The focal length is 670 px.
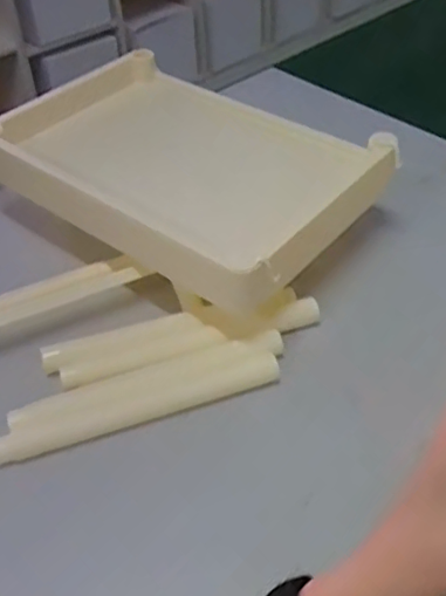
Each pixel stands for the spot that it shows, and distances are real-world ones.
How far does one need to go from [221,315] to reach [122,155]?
383 millimetres

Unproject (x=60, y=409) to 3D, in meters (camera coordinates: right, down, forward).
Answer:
(-0.168, 0.115, 0.694)

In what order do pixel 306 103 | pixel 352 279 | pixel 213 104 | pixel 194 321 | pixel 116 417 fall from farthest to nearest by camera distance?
pixel 306 103, pixel 213 104, pixel 352 279, pixel 194 321, pixel 116 417

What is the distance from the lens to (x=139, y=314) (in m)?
0.84

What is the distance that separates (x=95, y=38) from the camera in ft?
7.49

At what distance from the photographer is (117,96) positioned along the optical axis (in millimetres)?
1027

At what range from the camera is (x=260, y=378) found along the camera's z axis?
0.74 meters

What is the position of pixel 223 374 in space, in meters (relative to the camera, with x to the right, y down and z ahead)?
(0.000, 0.082, 0.726)

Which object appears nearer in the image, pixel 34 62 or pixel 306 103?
pixel 306 103

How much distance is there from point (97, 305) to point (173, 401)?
0.585 feet

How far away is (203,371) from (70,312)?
19.0cm

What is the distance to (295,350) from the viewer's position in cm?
77.6

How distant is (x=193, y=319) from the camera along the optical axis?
0.81m

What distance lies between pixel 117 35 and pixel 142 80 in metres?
1.43

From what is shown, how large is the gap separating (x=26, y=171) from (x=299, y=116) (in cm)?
55.3

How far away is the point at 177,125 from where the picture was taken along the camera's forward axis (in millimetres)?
1071

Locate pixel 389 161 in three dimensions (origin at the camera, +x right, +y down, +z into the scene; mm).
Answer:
(207, -171, 824)

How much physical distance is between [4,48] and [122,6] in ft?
1.47

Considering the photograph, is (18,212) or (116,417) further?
(18,212)

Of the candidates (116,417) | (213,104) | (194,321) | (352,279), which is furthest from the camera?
(213,104)

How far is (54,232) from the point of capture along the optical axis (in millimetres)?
1005

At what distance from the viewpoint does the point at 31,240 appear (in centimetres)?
100.1
